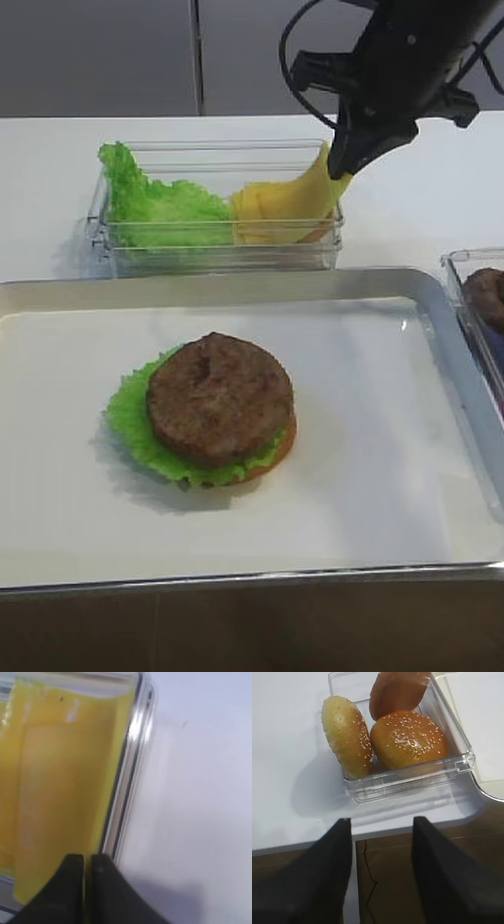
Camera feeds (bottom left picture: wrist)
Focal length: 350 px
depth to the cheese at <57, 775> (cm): 16.2
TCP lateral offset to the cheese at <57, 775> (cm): left by 1.3
